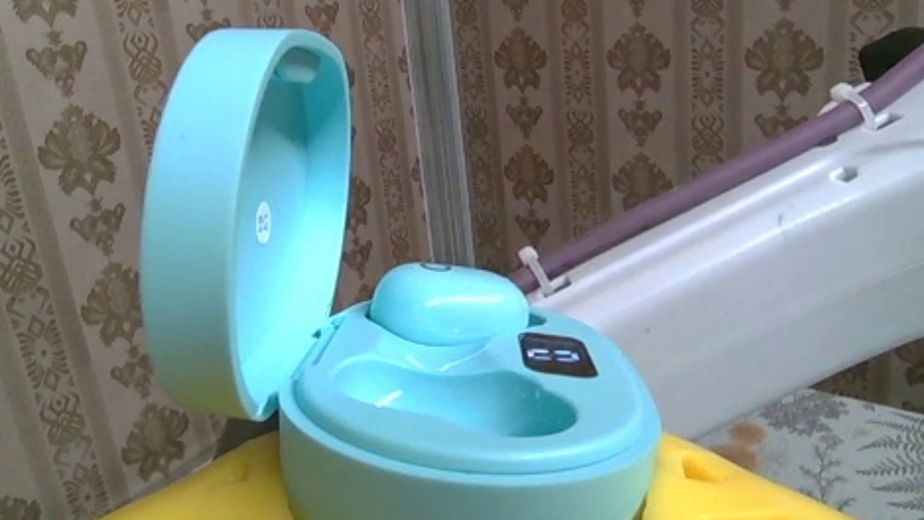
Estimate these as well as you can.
**Question:** Work out how far the lid at x=233, y=337 is from the camera's viewpoint. [inches]
**Answer:** 2.5

**Question:** How far back from the lens is the teal egg-shaped charging case at x=469, y=436 in inches?
**Answer:** 2.6

**Question:** Distance of the earbud at x=438, y=306 from the lens in inches?
**Answer:** 3.7

**Question:** Whats the length of the earbud at x=438, y=306
[inches]
**Answer:** 0.8

